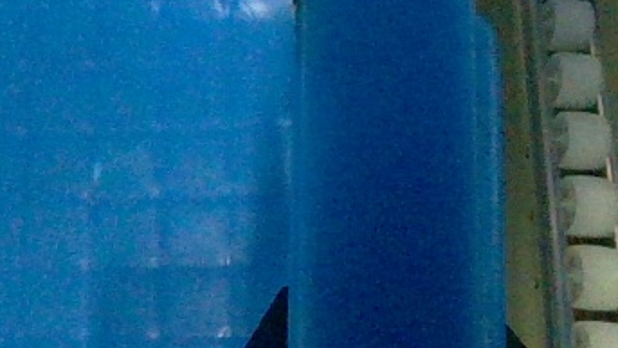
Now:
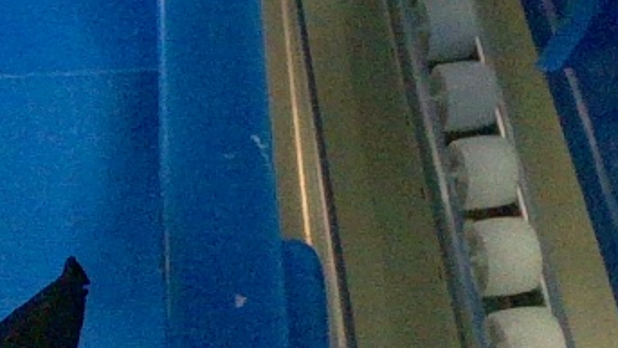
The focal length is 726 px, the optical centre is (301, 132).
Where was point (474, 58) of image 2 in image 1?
[595, 111]
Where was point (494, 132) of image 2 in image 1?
[603, 176]
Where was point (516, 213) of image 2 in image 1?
[612, 245]
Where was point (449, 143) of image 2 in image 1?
[563, 177]
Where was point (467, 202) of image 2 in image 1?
[572, 228]
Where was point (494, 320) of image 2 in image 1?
[578, 332]
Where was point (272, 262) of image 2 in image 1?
moved
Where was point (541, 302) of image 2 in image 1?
out of view
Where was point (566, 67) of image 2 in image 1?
out of view
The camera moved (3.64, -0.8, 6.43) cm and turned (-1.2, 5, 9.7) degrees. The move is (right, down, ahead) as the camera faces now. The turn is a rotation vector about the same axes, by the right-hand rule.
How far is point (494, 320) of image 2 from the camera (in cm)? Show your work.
In image 1: (578, 332)
Lens distortion: small
Without the rotation = (578, 332) rotated by (1.2, -5, -9.7) degrees = (534, 268)
Disparity in y = 268 - 320 = -52 px
Pixels from centre = 268 - 132 = 136 px
Depth = (focal length × move down - pixels from centre × move ahead) / disparity = (726 × (-0.8) - 136 × 6.43) / (-52) = (-580.8 - 874.48) / (-52) = -1455.28 / (-52) = 28.0 cm
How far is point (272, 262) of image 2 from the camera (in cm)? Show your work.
In image 1: it moved, so can't triangulate
Estimated depth ≈ 8.9 cm
